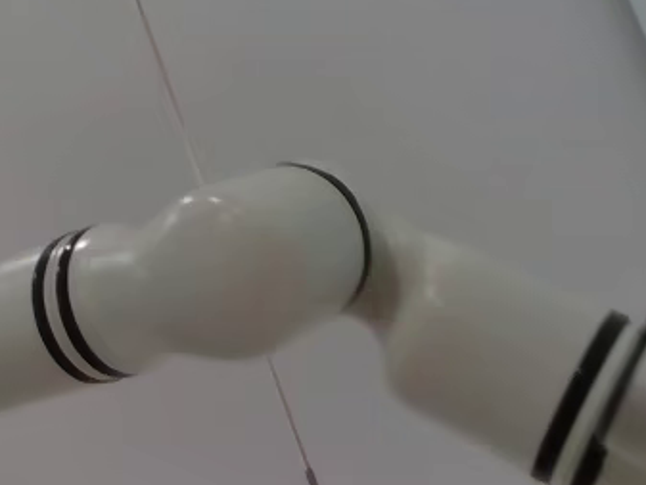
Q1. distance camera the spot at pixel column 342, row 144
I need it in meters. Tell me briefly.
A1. Depth: 0.948 m.

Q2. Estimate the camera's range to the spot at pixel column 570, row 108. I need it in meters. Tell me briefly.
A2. 0.993 m or so.

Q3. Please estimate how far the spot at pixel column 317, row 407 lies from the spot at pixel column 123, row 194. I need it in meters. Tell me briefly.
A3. Around 0.224 m, point to point.

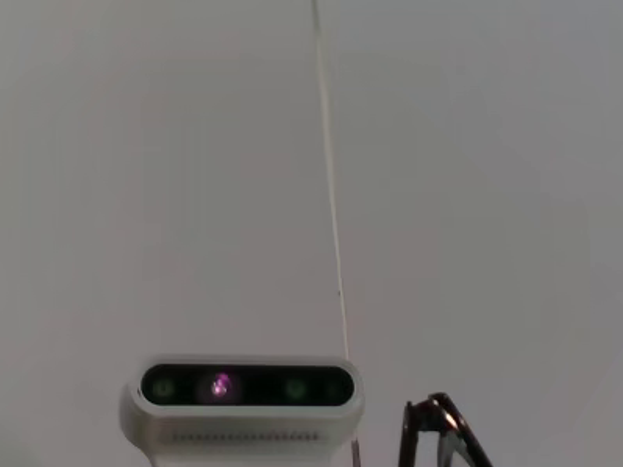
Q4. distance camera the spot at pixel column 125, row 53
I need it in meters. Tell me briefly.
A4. Depth: 0.789 m.

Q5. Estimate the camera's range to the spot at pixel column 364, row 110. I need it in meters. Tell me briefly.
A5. 0.804 m or so.

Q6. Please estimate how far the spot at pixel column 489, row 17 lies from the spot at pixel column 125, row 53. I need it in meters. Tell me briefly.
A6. Around 0.311 m, point to point.

